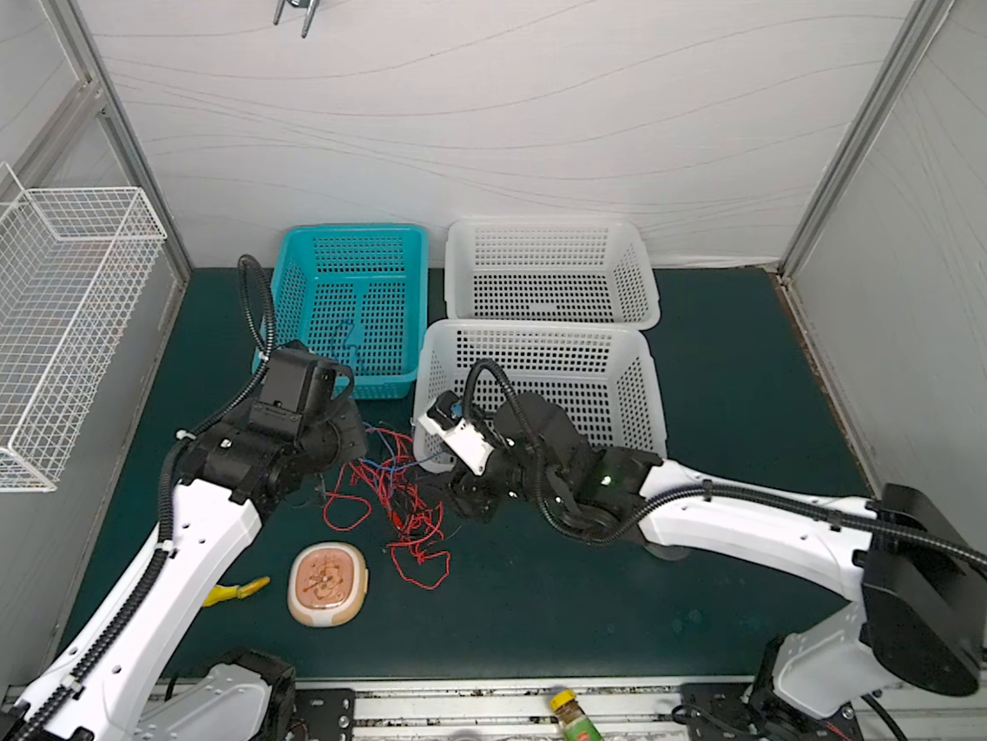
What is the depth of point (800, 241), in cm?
120.8
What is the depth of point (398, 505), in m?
0.902
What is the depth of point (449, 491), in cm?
69.3
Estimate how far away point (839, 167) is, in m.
1.077
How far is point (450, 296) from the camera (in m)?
1.071
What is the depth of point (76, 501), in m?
0.915
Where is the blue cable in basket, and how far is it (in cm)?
(366, 337), 113.4 cm
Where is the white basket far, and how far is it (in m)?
(588, 272), 1.233 m
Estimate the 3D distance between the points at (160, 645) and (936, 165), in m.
1.099
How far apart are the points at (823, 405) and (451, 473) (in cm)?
71.7
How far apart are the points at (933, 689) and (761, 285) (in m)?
0.893
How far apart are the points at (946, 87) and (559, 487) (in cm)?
81.8
